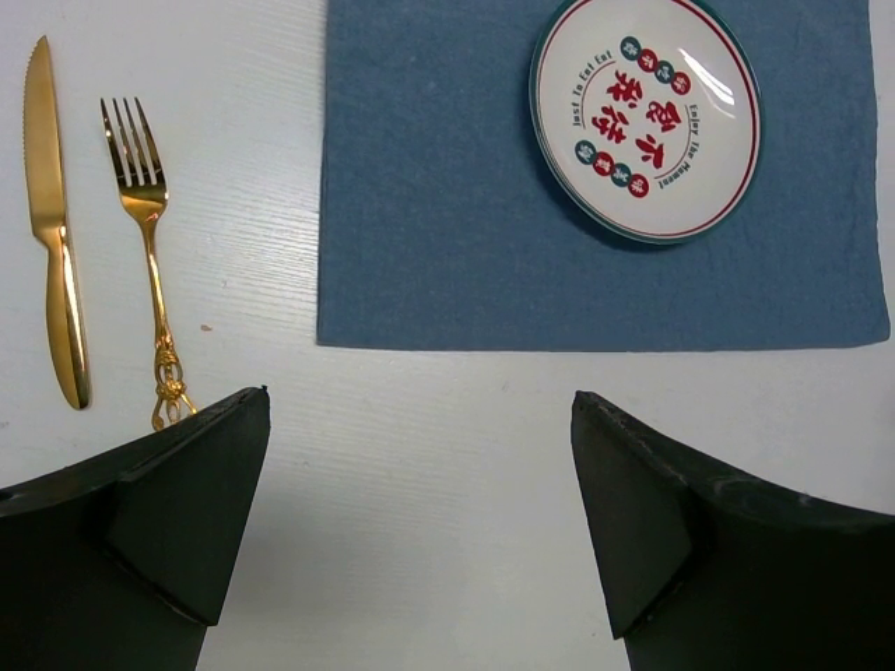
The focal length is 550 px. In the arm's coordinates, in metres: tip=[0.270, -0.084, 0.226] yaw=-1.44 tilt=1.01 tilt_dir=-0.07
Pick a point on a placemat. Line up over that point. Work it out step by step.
Placemat: pixel (457, 248)
Where the gripper would land: (331, 396)
Error right in the image ≈ 0.083 m
Error up in the image ≈ 0.101 m
Image right, in the arm's axes = (cos(yaw), sin(yaw)) = (cos(-1.44), sin(-1.44)) = (0.130, -0.991)
Image up, in the arm's axes = (-sin(yaw), cos(yaw)) = (0.991, 0.130)
Move = error right × image right + error up × image up = 0.083 × (0.130, -0.991) + 0.101 × (0.991, 0.130) = (0.111, -0.069) m
New position = tip + move = (0.270, -0.084) + (0.111, -0.069) = (0.381, -0.153) m
Length of the move = √(0.111² + (-0.069)²) = 0.131 m
Lined up already (within 0.02 m)? 0.131 ≥ 0.02, so no
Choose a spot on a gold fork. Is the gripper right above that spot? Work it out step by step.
Gold fork: pixel (141, 185)
Where the gripper would land: (331, 396)
Error right in the image ≈ -0.116 m
Error up in the image ≈ 0.127 m
Image right, in the arm's axes = (cos(yaw), sin(yaw)) = (cos(-1.44), sin(-1.44)) = (0.130, -0.991)
Image up, in the arm's axes = (-sin(yaw), cos(yaw)) = (0.991, 0.130)
Move = error right × image right + error up × image up = -0.116 × (0.130, -0.991) + 0.127 × (0.991, 0.130) = (0.111, 0.131) m
New position = tip + move = (0.270, -0.084) + (0.111, 0.131) = (0.381, 0.047) m
Length of the move = √(0.111² + 0.131²) = 0.172 m
Lined up (within 0.02 m)? 0.172 ≥ 0.02, so no
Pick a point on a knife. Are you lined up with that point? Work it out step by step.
Knife: pixel (45, 178)
Where the gripper would land: (331, 396)
Error right in the image ≈ -0.167 m
Error up in the image ≈ 0.127 m
Image right, in the arm's axes = (cos(yaw), sin(yaw)) = (cos(-1.44), sin(-1.44)) = (0.130, -0.991)
Image up, in the arm's axes = (-sin(yaw), cos(yaw)) = (0.991, 0.130)
Move = error right × image right + error up × image up = -0.167 × (0.130, -0.991) + 0.127 × (0.991, 0.130) = (0.104, 0.182) m
New position = tip + move = (0.270, -0.084) + (0.104, 0.182) = (0.374, 0.098) m
Length of the move = √(0.104² + 0.182²) = 0.210 m
Lined up (within 0.02 m)? 0.210 ≥ 0.02, so no
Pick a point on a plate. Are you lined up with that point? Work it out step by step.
Plate: pixel (645, 90)
Where the gripper would land: (331, 396)
Error right in the image ≈ 0.232 m
Error up in the image ≈ 0.234 m
Image right, in the arm's axes = (cos(yaw), sin(yaw)) = (cos(-1.44), sin(-1.44)) = (0.130, -0.991)
Image up, in the arm's axes = (-sin(yaw), cos(yaw)) = (0.991, 0.130)
Move = error right × image right + error up × image up = 0.232 × (0.130, -0.991) + 0.234 × (0.991, 0.130) = (0.262, -0.199) m
New position = tip + move = (0.270, -0.084) + (0.262, -0.199) = (0.532, -0.283) m
Length of the move = √(0.262² + (-0.199)²) = 0.329 m
Lined up (within 0.02 m)? 0.329 ≥ 0.02, so no
